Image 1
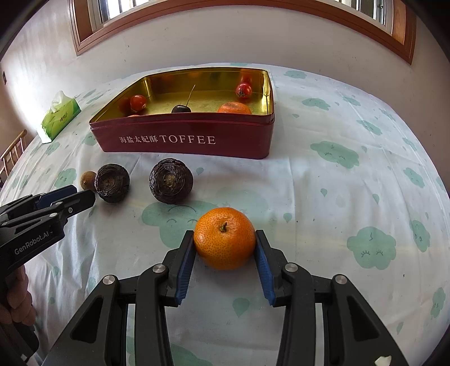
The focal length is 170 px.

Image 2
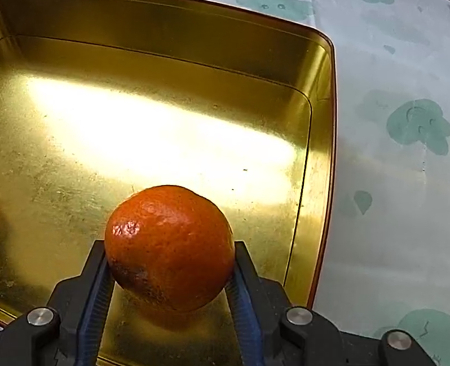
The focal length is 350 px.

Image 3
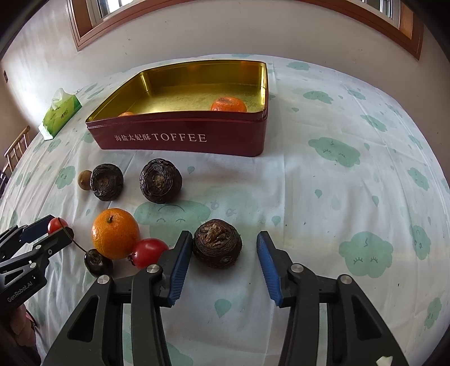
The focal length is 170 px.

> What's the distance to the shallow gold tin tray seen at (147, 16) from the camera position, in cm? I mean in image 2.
17.8 cm
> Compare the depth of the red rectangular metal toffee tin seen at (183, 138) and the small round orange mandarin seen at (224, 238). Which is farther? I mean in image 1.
The red rectangular metal toffee tin
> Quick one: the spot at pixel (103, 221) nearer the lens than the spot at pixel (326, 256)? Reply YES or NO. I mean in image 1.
NO
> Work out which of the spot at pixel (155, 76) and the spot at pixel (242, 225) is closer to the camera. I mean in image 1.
The spot at pixel (242, 225)
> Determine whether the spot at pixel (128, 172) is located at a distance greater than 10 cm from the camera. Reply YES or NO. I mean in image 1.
YES
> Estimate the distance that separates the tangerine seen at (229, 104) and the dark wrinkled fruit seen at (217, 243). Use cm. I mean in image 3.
14.3 cm
